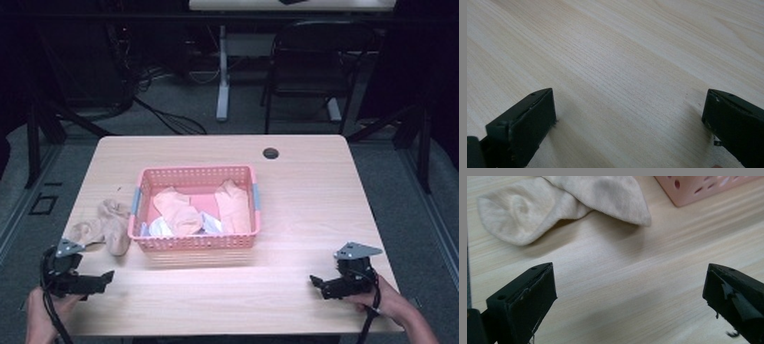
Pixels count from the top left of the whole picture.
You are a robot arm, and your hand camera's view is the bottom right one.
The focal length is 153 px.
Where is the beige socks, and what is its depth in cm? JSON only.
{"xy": [572, 200], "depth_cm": 16.7}
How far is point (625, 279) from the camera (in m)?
0.14
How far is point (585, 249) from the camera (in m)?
0.15
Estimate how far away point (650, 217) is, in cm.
16.0
